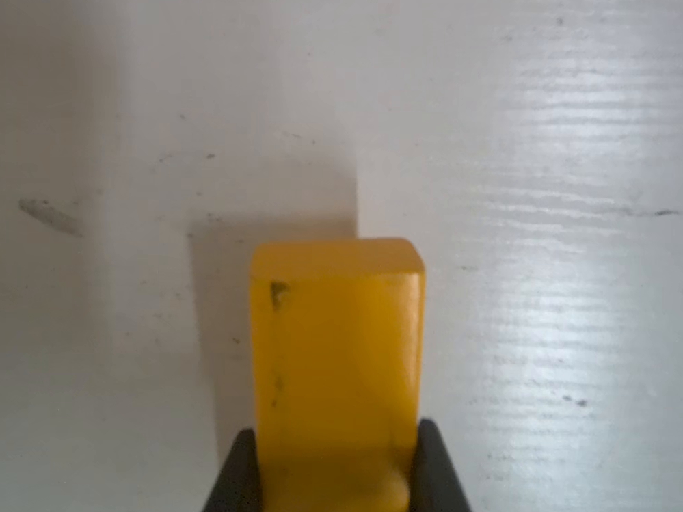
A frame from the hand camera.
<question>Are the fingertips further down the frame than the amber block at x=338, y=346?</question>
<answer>yes</answer>
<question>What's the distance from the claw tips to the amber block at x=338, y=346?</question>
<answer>around 31 millimetres</answer>
